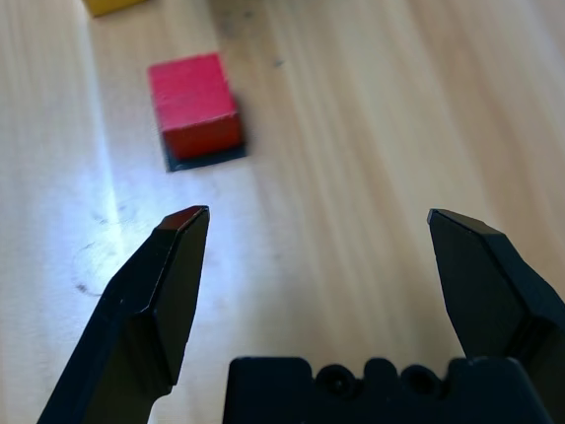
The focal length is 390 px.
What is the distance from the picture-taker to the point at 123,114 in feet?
0.790

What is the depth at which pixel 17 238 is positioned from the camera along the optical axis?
0.217 metres

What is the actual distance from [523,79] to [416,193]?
12.2 cm

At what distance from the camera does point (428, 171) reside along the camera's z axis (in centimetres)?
24.4

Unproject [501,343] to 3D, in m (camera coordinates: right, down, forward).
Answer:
(0.049, 0.030, 0.087)

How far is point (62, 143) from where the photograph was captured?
0.766 feet

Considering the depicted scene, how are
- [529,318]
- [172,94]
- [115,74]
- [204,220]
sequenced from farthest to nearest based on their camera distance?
[115,74] → [172,94] → [204,220] → [529,318]

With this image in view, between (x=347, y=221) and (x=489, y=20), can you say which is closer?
(x=347, y=221)

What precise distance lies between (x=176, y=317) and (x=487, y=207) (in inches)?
8.35

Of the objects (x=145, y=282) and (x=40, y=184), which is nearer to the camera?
(x=145, y=282)

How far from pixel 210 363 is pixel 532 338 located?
164mm

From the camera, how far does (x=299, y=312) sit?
0.708 feet

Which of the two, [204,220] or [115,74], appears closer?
[204,220]

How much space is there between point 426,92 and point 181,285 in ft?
0.739

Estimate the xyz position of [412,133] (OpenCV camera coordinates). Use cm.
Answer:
(8.5, -5.1, 25.0)

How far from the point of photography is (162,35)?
258 millimetres

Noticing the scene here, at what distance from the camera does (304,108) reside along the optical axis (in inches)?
9.86

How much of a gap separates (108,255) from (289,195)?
108mm

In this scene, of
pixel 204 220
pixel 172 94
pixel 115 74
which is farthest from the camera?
pixel 115 74

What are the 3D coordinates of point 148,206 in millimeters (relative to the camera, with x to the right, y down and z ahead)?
(-78, -3, 227)

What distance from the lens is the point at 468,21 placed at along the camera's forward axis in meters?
0.278

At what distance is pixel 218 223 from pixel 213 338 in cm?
6.4

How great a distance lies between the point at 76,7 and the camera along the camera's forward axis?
259 millimetres
